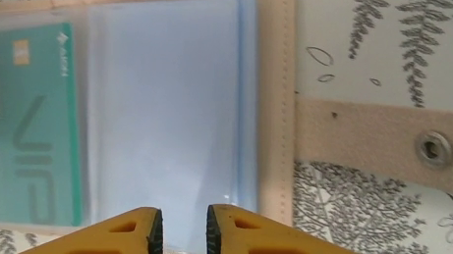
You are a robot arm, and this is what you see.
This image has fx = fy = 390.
Q1. so is the card holder @ (123, 110) more than 180 mm from the fingertips in a straight line or what?
A1. no

Q2. Work out the camera-relative left/right, up/down and forward/back move that takes the card holder @ (123, 110) to the spot where the teal credit card @ (25, 125) is. In mm, please.
A2. left 47 mm, down 8 mm and forward 16 mm

